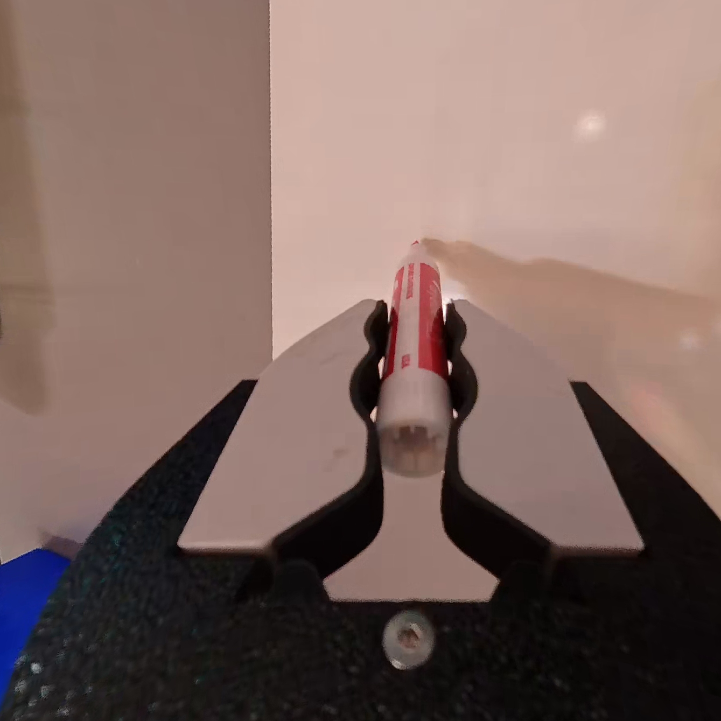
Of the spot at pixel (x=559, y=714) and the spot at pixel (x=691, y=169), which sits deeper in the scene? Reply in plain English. Of the spot at pixel (x=559, y=714) and the spot at pixel (x=691, y=169), the one farther from the camera is the spot at pixel (x=691, y=169).
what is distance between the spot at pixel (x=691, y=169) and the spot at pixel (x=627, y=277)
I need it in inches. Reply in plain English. Going straight from the spot at pixel (x=691, y=169) to the spot at pixel (x=627, y=277) covers 1.7 in.
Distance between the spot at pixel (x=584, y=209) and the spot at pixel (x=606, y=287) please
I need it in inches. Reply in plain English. The distance separating the spot at pixel (x=584, y=209) and the spot at pixel (x=606, y=287) is roughly 1.3 in.
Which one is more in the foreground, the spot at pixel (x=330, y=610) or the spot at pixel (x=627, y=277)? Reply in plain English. Comparing how far the spot at pixel (x=330, y=610) and the spot at pixel (x=627, y=277) are from the camera, the nearer is the spot at pixel (x=330, y=610).
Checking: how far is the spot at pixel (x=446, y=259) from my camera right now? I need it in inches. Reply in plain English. The camera is separated from the spot at pixel (x=446, y=259) by 7.5 in.
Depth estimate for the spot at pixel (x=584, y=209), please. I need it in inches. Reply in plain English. The distance between the lens and the spot at pixel (x=584, y=209) is 6.3 in.
